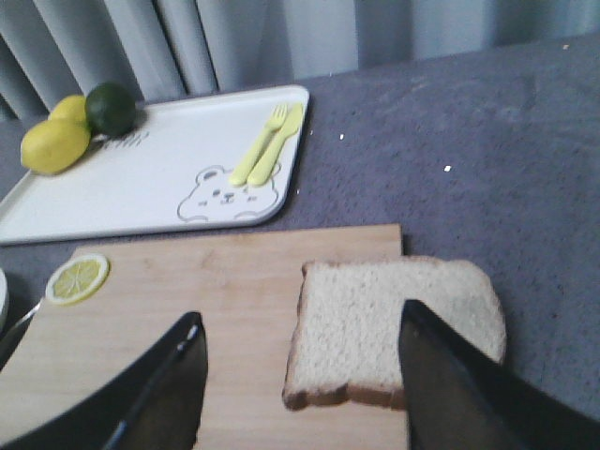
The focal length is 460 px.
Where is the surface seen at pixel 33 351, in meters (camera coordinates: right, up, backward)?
(-0.215, -0.112, -0.380)

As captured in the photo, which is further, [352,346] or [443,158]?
[443,158]

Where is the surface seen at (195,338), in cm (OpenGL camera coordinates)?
(-2.1, -2.6, -9.8)

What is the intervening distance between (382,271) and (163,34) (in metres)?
0.539

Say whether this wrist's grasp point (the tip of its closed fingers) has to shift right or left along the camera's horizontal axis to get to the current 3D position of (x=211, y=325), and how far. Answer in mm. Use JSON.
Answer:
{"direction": "left", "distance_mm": 70}

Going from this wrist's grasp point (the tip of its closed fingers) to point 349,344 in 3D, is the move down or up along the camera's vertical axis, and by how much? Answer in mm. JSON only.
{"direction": "down", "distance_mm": 55}

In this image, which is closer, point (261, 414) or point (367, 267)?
point (261, 414)

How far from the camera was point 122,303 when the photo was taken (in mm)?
400

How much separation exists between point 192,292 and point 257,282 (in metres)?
0.057

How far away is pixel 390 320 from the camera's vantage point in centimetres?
31.5

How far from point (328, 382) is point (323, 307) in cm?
5.8

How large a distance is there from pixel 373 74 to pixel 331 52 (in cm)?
8.7

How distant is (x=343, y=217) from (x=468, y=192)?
0.389 ft

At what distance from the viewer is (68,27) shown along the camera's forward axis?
2.277 ft

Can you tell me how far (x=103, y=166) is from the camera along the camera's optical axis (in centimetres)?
62.0

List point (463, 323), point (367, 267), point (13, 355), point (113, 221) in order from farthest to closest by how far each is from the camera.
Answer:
1. point (113, 221)
2. point (13, 355)
3. point (367, 267)
4. point (463, 323)

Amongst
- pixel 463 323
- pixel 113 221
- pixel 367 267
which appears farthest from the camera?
pixel 113 221

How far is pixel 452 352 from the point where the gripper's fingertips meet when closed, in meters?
0.040

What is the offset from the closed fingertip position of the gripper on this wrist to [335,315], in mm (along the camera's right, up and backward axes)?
(24, -40, -210)

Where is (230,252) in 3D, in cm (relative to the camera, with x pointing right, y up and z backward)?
(-6.1, -3.5, -41.9)

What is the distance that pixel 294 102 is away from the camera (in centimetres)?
63.1

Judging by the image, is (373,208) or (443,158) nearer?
(373,208)

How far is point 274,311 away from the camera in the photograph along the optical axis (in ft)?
1.184

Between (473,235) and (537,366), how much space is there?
0.122 metres

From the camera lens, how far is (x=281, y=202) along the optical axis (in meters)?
0.467

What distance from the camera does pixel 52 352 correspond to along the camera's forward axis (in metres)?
0.374

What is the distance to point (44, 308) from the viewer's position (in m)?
0.415
